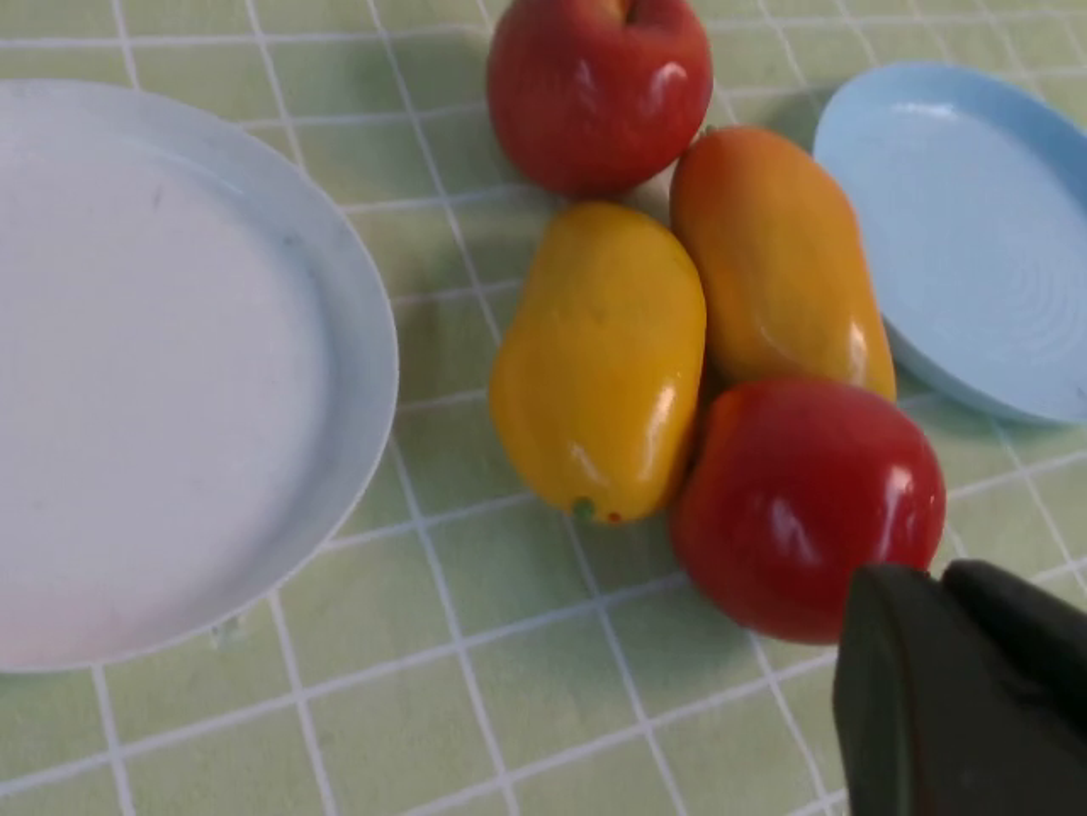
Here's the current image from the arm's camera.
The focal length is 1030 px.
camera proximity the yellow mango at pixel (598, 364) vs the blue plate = The yellow mango.
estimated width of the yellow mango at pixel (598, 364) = 6.3 centimeters.
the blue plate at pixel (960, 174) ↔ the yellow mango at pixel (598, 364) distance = 26.5 centimeters.
